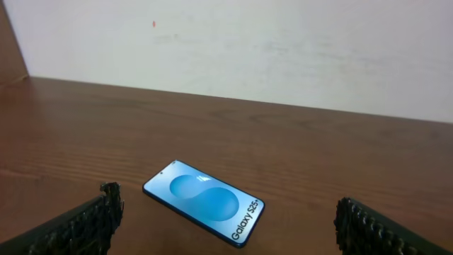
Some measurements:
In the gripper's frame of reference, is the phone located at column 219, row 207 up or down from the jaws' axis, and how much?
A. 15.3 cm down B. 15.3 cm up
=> A. 15.3 cm down
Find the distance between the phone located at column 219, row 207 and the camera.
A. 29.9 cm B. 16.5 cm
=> A. 29.9 cm
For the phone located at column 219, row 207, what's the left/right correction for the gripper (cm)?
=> 1.1 cm left.
